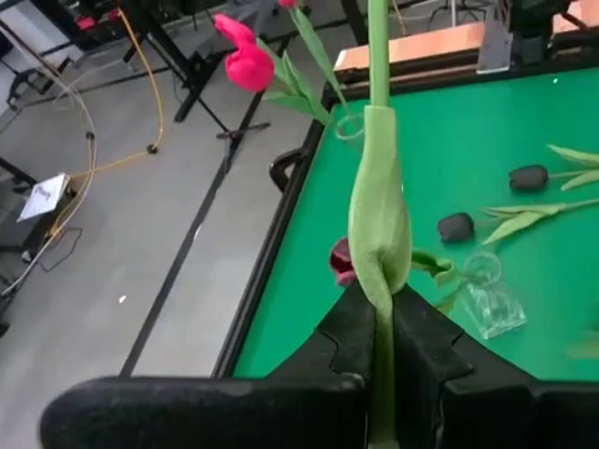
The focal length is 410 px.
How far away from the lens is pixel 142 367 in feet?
5.906

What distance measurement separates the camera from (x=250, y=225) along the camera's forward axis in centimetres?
199.6

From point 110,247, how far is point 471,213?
2.302 meters

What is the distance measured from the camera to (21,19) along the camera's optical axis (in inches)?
135.93

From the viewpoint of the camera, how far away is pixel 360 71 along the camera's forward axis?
79.8 centimetres

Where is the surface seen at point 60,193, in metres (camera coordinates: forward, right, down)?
(2.680, -1.482, -0.191)

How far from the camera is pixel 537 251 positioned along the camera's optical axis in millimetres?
456

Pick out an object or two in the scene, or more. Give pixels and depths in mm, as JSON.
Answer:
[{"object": "held tulip", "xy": [376, 237], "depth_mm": 87}]

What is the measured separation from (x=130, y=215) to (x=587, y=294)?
2487 millimetres

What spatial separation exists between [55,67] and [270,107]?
241.4cm

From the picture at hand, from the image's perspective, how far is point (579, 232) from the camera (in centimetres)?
44.4

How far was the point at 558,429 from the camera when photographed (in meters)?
0.033

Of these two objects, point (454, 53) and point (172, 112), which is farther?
point (172, 112)

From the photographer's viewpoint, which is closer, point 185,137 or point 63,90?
point 185,137

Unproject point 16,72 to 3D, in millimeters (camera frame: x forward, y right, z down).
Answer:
(3702, -2393, -1293)

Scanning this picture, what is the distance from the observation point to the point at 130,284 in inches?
84.61

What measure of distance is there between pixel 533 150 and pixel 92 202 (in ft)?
9.249

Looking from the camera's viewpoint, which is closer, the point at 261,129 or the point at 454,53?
the point at 454,53
